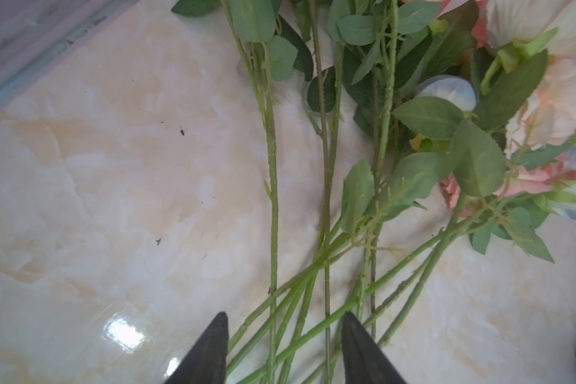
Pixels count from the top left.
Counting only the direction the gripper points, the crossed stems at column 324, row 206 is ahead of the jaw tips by 11.6 centimeters.
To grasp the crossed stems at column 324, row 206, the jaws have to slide right.
